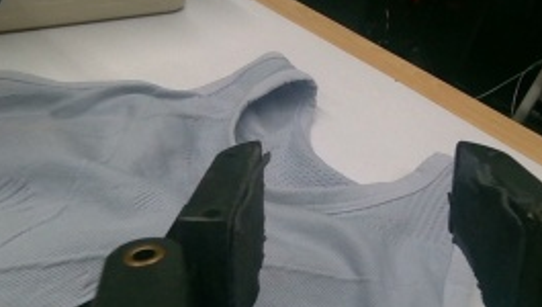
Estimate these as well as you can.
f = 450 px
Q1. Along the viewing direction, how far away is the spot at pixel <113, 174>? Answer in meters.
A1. 0.195 m

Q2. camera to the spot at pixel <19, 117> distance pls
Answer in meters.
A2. 0.253 m

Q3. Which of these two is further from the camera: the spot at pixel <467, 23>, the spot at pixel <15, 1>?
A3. the spot at pixel <467, 23>

